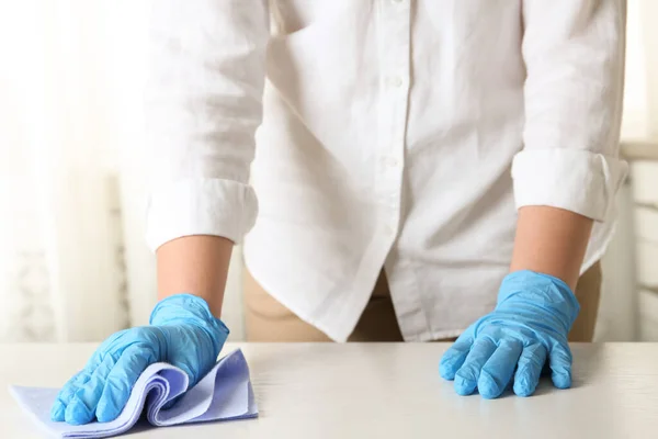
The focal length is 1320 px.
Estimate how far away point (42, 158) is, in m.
2.054
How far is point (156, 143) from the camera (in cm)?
140.8
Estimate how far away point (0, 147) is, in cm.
206.8
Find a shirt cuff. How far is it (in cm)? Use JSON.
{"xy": [568, 180], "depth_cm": 136.1}
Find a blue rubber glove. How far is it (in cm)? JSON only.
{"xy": [136, 351], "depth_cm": 118.3}
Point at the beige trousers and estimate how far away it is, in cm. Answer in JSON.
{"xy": [383, 312], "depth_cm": 155.1}
